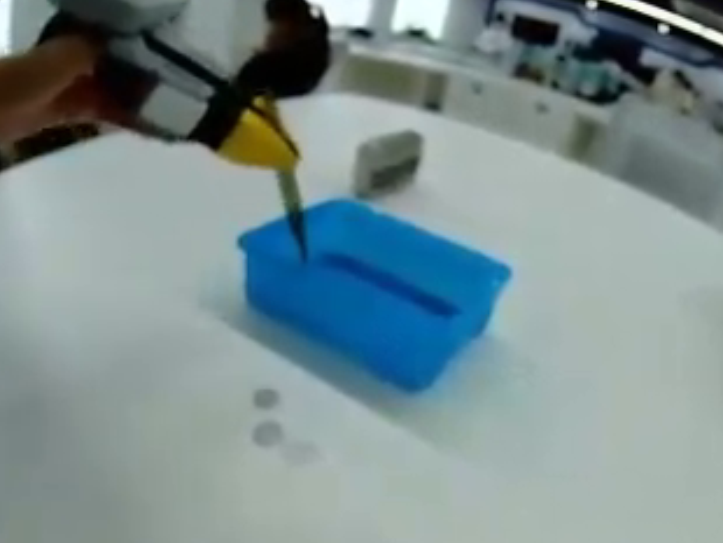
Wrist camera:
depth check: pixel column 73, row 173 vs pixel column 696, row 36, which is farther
pixel column 696, row 36
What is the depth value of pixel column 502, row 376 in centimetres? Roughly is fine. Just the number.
33
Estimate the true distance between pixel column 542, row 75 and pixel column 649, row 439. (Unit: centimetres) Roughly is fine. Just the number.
517
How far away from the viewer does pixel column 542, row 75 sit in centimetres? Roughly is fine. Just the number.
466
